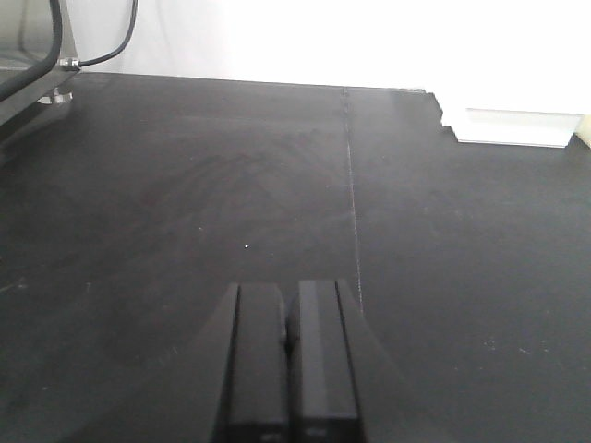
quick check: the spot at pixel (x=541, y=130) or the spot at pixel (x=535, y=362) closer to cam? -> the spot at pixel (x=535, y=362)
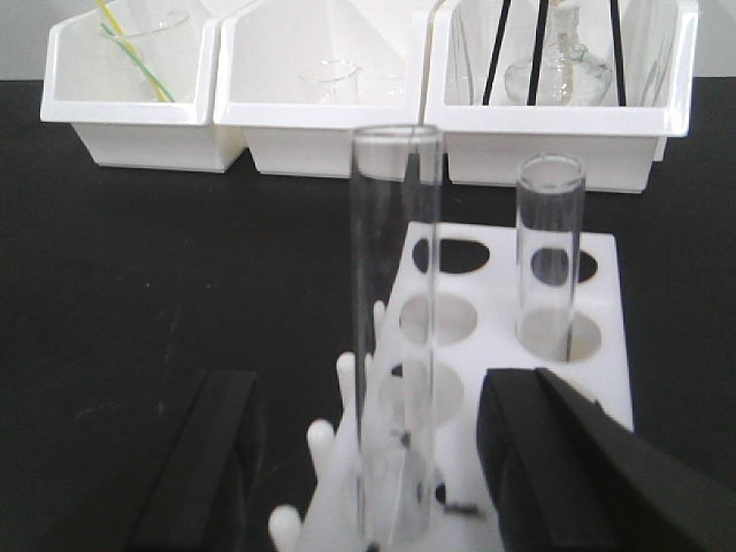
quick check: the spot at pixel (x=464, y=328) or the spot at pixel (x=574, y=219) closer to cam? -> the spot at pixel (x=574, y=219)
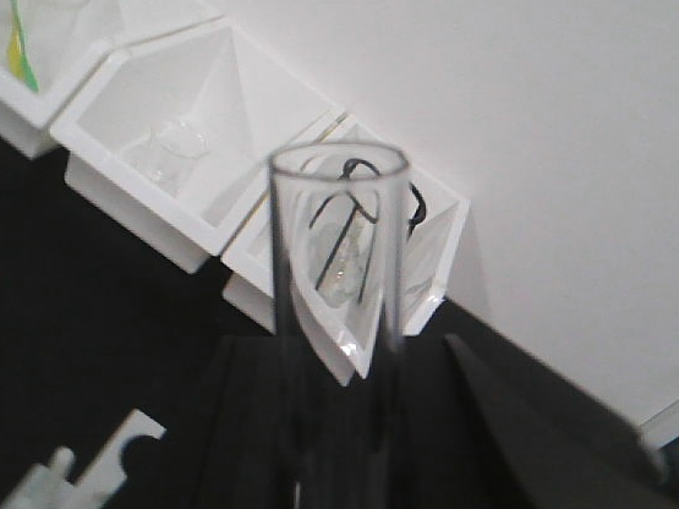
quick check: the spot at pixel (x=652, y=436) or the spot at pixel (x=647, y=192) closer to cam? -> the spot at pixel (x=647, y=192)
